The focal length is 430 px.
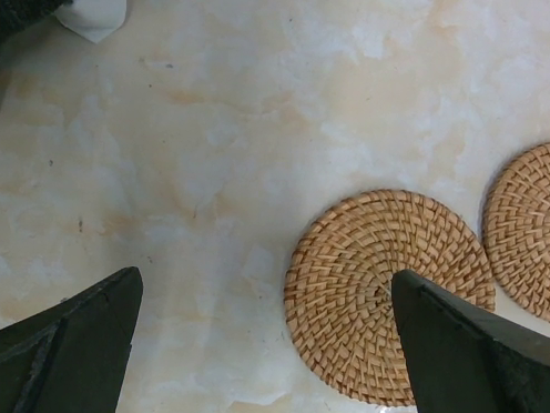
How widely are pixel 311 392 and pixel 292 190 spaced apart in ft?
0.330

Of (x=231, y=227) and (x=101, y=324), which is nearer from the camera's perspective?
(x=101, y=324)

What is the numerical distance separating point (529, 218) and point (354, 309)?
0.104m

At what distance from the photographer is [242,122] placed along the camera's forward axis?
22.2 centimetres

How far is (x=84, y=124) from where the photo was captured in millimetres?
215

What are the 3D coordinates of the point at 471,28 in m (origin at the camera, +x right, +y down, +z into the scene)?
(0.107, -0.096, 0.240)

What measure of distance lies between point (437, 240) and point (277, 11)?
14.4 centimetres

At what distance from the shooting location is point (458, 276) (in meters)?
0.220

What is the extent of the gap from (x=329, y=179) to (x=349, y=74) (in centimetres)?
5.6

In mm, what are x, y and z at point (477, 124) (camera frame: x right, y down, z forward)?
(107, -43, 234)

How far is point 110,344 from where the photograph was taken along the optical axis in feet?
0.392

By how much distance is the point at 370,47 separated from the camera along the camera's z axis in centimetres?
23.3

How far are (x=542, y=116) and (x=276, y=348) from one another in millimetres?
188

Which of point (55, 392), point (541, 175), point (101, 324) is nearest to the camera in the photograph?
point (55, 392)

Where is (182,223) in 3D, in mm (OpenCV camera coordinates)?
(-46, 9, 214)

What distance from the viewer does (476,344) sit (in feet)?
0.290

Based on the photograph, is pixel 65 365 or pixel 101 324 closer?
pixel 65 365

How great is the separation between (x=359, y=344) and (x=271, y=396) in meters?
0.050

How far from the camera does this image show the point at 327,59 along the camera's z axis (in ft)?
0.755

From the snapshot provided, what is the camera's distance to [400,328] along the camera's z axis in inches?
5.49

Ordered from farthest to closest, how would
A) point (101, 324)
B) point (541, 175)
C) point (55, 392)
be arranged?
1. point (541, 175)
2. point (101, 324)
3. point (55, 392)

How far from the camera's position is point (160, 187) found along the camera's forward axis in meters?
0.215

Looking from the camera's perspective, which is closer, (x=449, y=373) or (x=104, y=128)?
(x=449, y=373)
